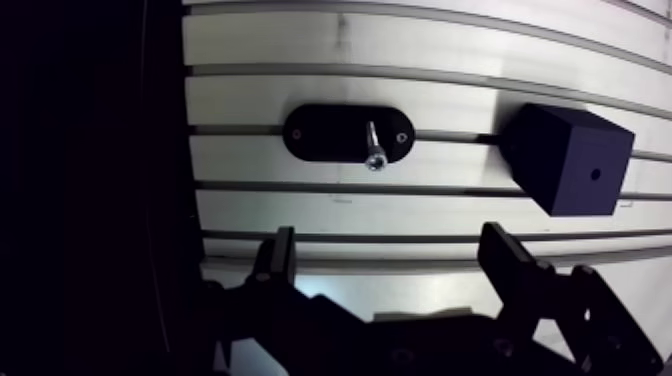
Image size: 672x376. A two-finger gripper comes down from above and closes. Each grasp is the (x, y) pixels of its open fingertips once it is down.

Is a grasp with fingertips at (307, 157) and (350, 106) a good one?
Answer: No

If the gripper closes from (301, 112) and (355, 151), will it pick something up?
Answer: No

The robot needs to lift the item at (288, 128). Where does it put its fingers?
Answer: [[326, 164], [330, 99]]

